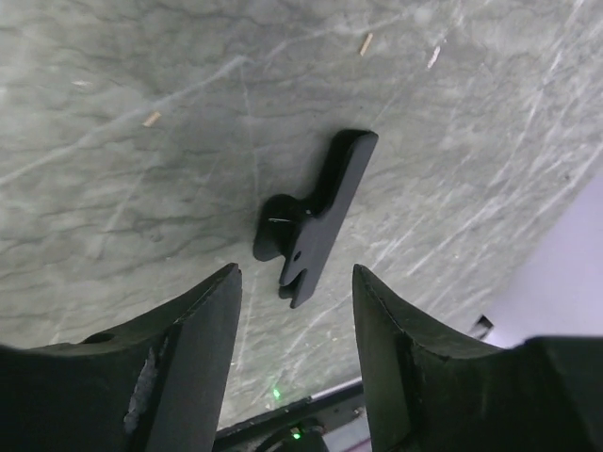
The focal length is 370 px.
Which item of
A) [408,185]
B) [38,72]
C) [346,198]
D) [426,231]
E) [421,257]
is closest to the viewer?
[38,72]

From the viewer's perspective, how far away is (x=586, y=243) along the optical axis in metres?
0.364

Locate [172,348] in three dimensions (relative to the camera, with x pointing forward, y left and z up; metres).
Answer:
(0.074, 0.027, -0.025)

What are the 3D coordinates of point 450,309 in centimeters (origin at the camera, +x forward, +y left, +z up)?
(35.8, -13.8, -8.3)

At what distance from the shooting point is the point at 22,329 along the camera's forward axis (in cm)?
13.8

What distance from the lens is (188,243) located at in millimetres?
151

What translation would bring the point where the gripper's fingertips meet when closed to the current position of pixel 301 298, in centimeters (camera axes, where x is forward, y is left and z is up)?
(4.9, -0.1, -2.1)

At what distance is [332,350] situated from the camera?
28.6 centimetres

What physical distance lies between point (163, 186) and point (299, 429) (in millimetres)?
265

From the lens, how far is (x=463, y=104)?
7.06 inches

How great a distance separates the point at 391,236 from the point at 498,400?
0.618 ft

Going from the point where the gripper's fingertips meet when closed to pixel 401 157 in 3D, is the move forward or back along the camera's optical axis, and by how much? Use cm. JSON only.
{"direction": "forward", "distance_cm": 3.3}

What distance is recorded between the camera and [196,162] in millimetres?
130

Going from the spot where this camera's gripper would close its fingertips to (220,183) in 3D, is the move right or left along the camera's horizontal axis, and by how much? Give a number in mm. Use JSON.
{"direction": "left", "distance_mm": 28}

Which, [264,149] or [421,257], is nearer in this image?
[264,149]

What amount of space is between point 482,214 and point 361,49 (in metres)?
0.178

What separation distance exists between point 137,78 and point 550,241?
40.9cm

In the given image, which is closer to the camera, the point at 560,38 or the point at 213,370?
the point at 213,370

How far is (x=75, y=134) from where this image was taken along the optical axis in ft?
0.348

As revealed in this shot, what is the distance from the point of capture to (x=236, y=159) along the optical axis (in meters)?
0.138

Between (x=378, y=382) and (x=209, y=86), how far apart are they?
98 mm

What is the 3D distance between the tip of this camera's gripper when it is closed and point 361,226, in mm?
65

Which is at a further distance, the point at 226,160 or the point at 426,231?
the point at 426,231

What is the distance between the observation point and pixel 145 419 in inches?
2.56

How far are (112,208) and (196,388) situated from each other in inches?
2.79

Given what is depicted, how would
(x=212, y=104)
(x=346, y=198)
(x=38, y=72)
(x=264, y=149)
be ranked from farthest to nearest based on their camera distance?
(x=346, y=198), (x=264, y=149), (x=212, y=104), (x=38, y=72)

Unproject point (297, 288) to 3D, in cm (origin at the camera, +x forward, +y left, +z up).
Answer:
(19.0, 0.6, -3.3)
